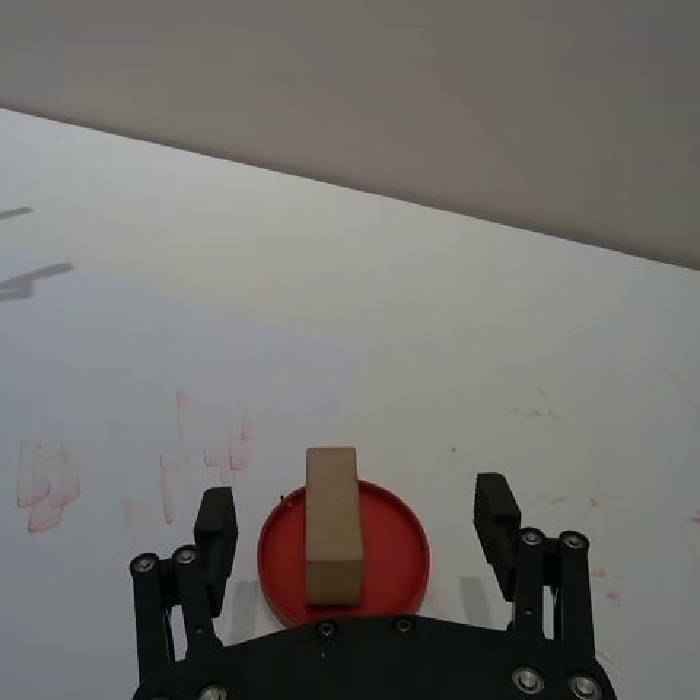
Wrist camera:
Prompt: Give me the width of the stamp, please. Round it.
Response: About 0.02 m.

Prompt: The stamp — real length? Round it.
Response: Around 0.05 m long.

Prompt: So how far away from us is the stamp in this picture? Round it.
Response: Roughly 0.18 m from the viewpoint.

